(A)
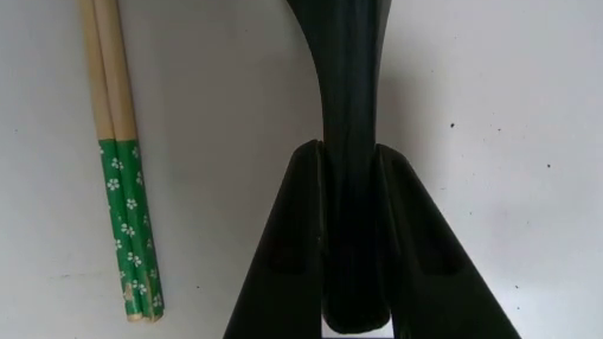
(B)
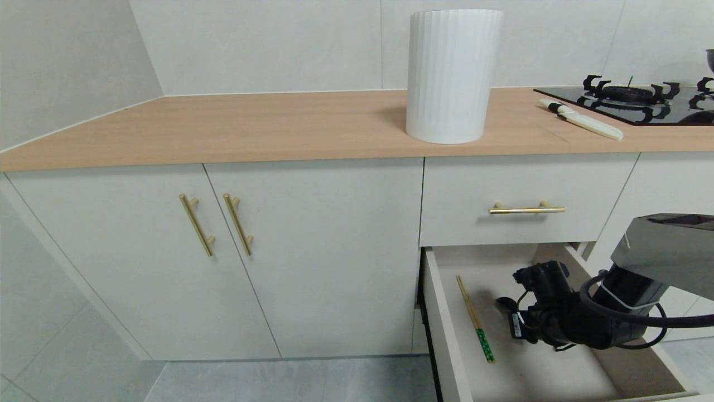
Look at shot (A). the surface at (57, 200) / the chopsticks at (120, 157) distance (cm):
3
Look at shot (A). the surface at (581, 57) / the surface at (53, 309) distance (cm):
24
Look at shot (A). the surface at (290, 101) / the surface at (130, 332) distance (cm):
12
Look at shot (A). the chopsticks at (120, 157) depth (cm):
15
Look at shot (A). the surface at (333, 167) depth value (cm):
12
